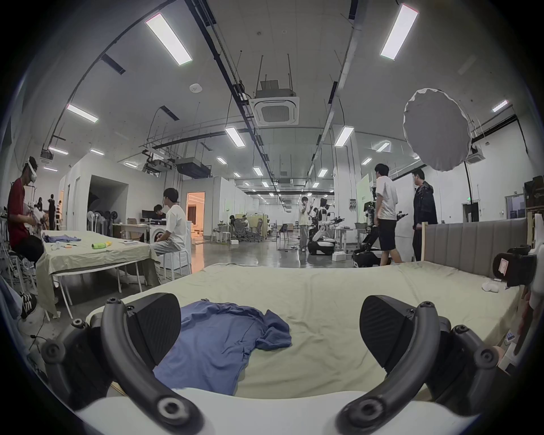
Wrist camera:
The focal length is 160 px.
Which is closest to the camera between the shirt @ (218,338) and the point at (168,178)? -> The shirt @ (218,338) is closer.
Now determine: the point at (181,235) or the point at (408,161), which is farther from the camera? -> The point at (408,161), by depth.
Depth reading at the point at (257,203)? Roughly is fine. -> It's roughly 29 ft from the lens.
